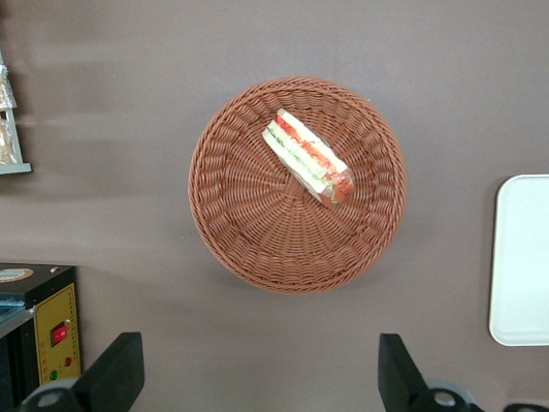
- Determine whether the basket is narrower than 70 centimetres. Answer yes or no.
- yes
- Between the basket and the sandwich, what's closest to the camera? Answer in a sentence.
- The sandwich is the nearer one.
